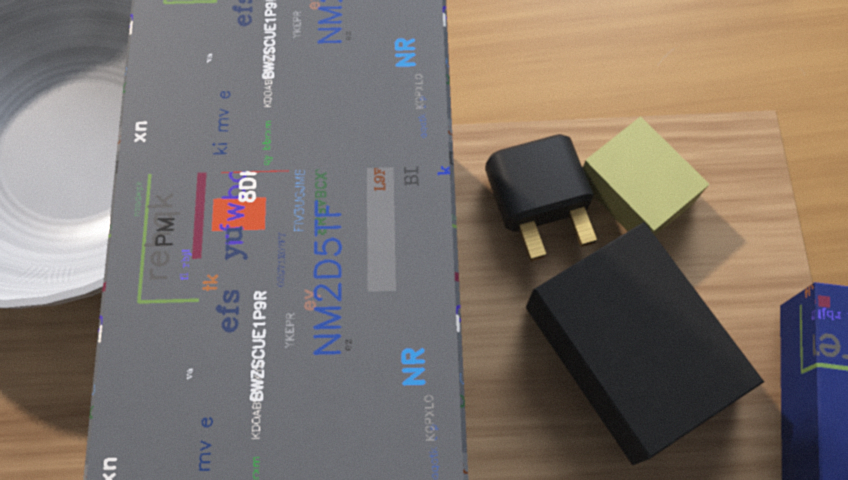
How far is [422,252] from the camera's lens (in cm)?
14.2

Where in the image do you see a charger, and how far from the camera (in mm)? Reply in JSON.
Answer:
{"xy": [541, 189], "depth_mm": 347}

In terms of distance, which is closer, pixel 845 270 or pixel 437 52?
pixel 437 52

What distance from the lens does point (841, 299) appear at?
0.32 m

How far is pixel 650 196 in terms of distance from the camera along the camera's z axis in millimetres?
346

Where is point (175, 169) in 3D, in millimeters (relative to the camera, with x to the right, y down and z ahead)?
(-43, -12, 147)

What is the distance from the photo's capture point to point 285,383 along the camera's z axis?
0.442ft

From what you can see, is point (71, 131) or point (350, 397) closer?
point (350, 397)

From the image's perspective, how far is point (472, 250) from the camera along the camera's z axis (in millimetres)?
360

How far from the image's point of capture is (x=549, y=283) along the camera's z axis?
0.33m

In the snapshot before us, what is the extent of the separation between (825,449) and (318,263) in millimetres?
233

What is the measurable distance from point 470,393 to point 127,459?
22.0cm

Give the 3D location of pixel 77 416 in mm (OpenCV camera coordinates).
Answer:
(-137, 70, 336)

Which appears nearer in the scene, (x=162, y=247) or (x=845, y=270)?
(x=162, y=247)

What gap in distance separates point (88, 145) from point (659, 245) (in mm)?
246

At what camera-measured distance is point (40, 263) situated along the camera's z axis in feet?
1.14

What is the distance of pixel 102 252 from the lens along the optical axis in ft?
1.15

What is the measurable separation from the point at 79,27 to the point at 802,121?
32.8cm
